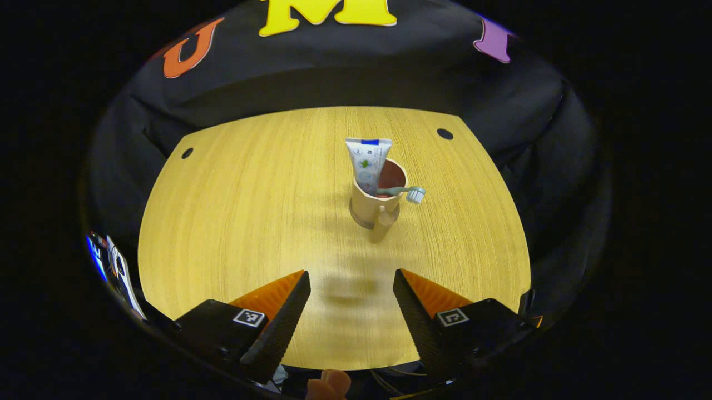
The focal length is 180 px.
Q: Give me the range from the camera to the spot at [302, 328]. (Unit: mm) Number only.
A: 211
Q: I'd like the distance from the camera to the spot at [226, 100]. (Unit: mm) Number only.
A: 375
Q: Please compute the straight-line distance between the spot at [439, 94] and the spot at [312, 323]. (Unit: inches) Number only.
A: 31
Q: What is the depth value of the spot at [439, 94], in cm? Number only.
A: 45
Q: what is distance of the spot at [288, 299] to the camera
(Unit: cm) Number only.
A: 9
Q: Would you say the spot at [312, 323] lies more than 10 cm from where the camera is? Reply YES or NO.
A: YES
